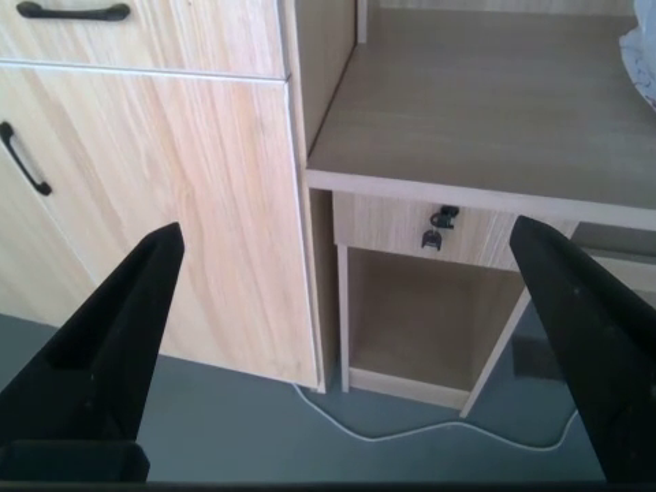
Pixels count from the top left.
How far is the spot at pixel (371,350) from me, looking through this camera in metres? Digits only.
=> 1.019
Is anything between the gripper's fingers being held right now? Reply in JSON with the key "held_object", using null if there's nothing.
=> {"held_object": null}
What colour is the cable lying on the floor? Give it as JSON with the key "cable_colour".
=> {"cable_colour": "white"}
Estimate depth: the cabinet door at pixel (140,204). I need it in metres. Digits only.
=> 0.655
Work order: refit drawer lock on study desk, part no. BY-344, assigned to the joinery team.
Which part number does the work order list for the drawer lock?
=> The work order lists part number BY-344.
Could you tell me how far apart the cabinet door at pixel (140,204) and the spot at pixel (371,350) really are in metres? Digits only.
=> 0.605
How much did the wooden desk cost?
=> Can't tell from the photo.
